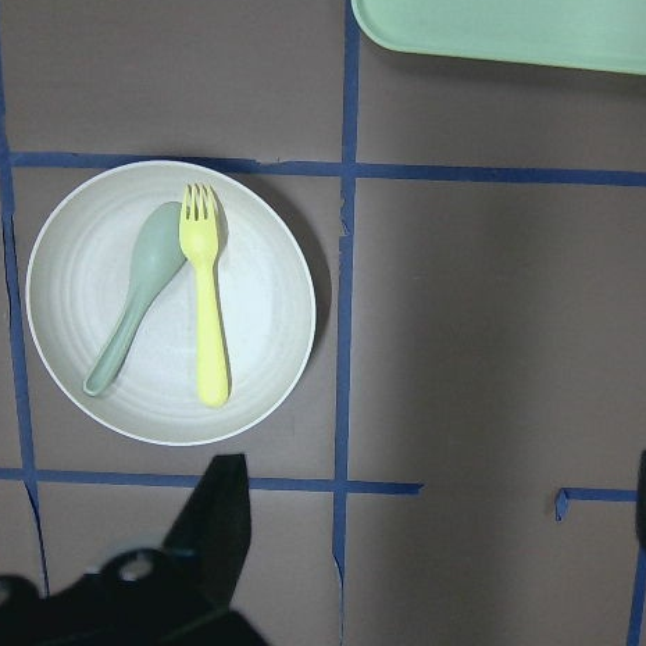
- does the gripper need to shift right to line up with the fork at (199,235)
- no
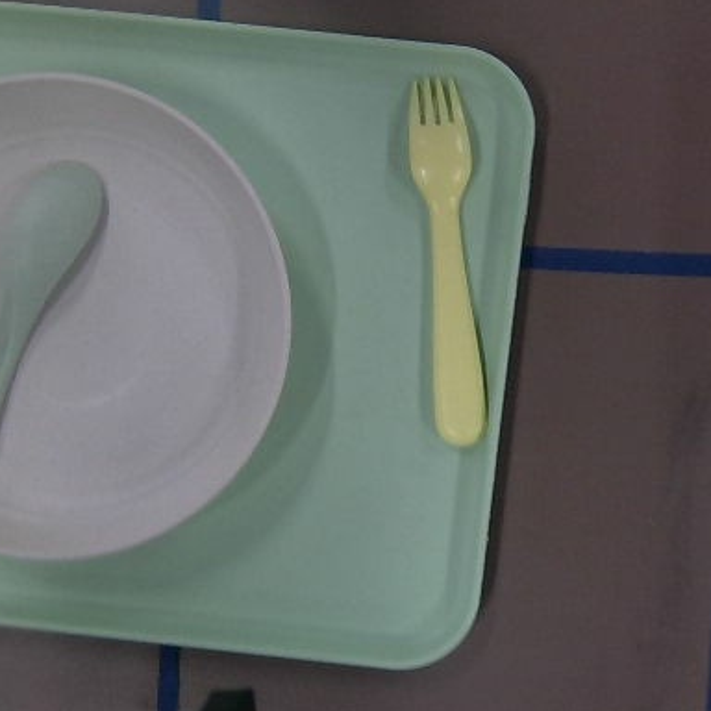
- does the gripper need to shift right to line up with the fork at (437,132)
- no
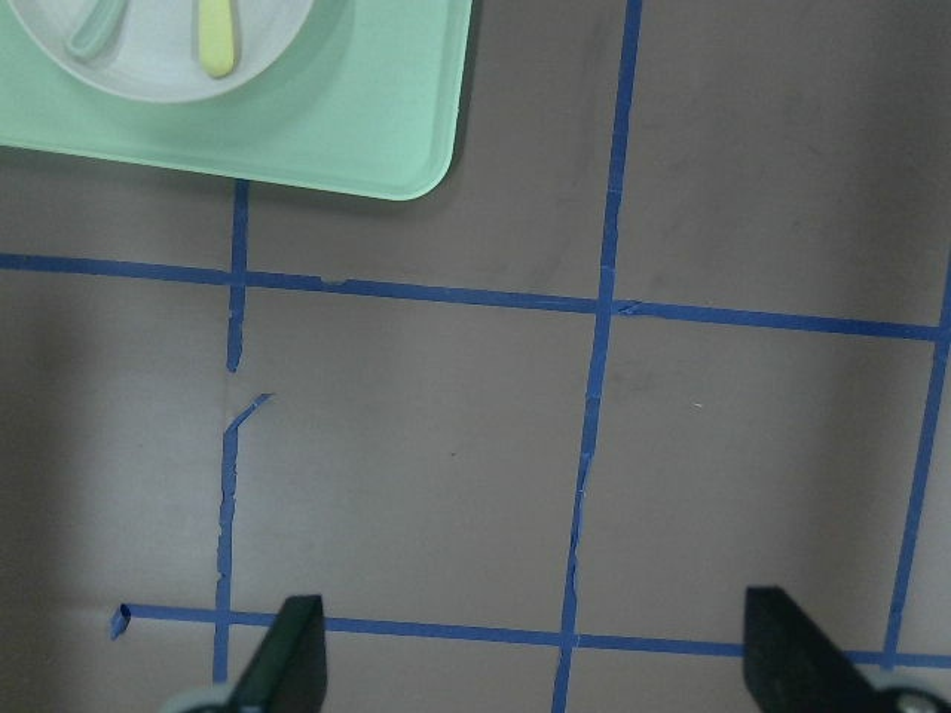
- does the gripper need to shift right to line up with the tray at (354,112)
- no
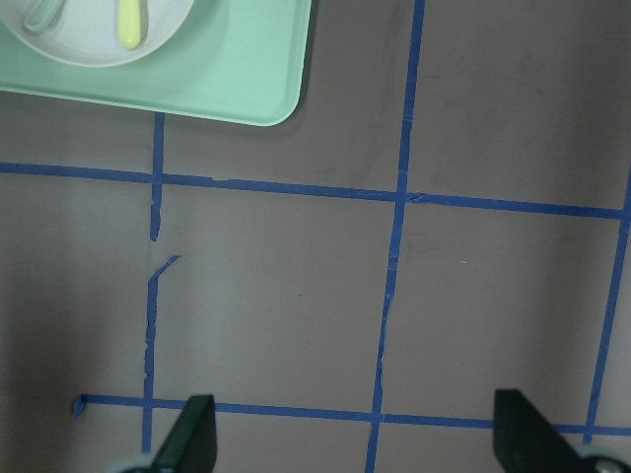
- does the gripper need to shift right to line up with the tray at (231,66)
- no
